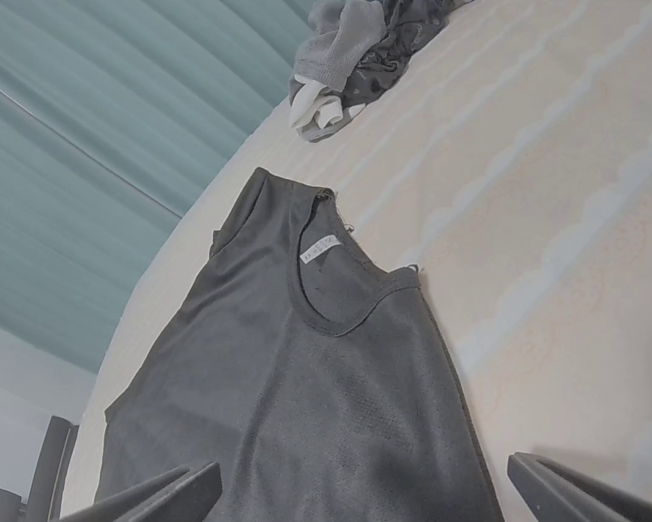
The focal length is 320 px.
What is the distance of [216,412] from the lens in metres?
0.242

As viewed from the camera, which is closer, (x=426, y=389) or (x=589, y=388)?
(x=589, y=388)

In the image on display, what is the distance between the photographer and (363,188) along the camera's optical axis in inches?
11.08

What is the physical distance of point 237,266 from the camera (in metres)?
0.375

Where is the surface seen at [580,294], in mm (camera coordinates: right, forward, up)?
(97, 99, -10)

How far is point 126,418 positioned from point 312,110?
0.542 metres

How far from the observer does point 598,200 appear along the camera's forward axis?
112mm

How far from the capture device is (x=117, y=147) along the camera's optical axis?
1.524 meters

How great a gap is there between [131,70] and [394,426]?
6.155ft

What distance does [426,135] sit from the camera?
0.839ft

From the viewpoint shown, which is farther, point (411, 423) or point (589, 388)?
point (411, 423)

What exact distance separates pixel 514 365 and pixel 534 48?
274mm

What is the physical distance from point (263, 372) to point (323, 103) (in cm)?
36.1

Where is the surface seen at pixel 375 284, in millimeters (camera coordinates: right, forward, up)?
(30, 192, -14)

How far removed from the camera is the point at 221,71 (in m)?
1.446

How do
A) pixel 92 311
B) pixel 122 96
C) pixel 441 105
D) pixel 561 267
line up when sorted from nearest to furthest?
pixel 561 267 < pixel 441 105 < pixel 122 96 < pixel 92 311

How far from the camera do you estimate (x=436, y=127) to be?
25.1cm

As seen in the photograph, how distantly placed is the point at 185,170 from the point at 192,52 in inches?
23.76

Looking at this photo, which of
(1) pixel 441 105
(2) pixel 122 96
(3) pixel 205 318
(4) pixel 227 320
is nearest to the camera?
(1) pixel 441 105

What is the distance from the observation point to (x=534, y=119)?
0.172 m

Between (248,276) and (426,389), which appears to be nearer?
(426,389)

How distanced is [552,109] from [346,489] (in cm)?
24.6

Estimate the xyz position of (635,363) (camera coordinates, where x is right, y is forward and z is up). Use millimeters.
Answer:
(102, 72, -31)
